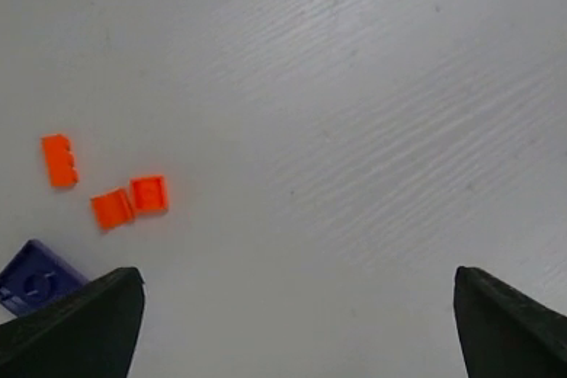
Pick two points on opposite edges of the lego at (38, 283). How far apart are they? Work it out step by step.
Real size ≈ 3.3 cm
Edges: (13, 313), (60, 258)
Apparent size = √((60 - 13)² + (313 - 258)²) = 72 px
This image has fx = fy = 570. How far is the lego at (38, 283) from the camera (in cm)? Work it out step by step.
Depth = focal length · real size / apparent size = 570 · 3.3 / 72 = 26.1 cm
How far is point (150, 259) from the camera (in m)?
0.280
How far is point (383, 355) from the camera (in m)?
0.296
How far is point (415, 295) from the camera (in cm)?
29.7
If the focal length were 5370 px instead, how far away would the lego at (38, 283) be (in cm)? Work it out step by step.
Depth = focal length · real size / apparent size = 5370 · 3.3 / 72 = 246.1 cm
